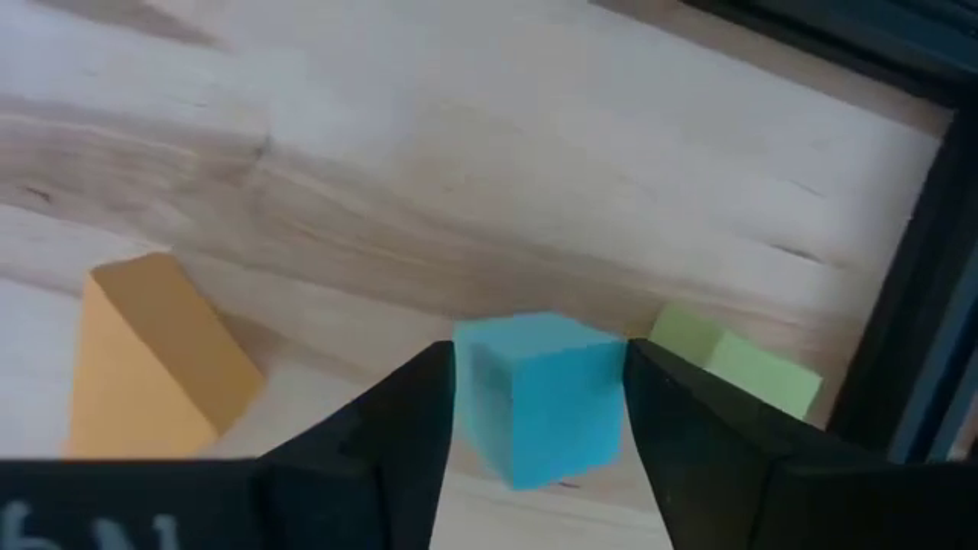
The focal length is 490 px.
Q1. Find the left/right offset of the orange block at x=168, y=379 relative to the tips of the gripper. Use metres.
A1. 0.076 m left

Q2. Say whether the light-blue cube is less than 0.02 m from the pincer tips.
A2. Yes

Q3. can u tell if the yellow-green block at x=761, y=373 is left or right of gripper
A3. Right

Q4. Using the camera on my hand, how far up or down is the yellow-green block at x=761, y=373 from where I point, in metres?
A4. 0.004 m down

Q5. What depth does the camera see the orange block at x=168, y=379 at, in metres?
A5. 0.098 m

